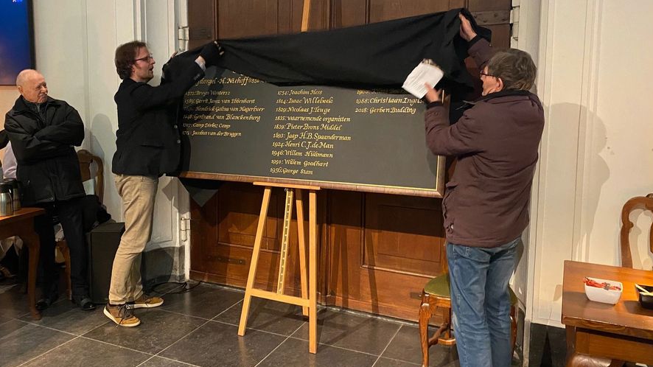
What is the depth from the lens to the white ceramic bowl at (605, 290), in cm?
207.4
